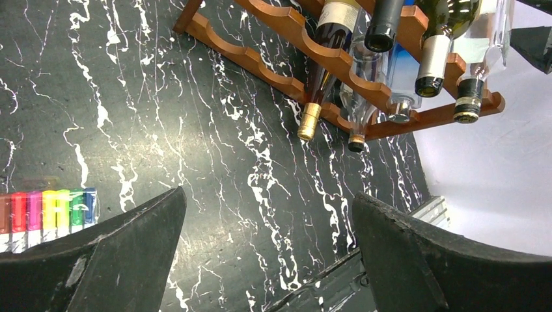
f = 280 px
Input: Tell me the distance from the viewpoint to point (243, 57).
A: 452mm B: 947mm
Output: A
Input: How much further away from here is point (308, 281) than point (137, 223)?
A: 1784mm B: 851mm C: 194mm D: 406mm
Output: D
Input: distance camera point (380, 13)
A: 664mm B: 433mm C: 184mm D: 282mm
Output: D
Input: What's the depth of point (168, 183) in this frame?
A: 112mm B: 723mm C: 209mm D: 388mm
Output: D
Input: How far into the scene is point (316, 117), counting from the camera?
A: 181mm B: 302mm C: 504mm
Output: C
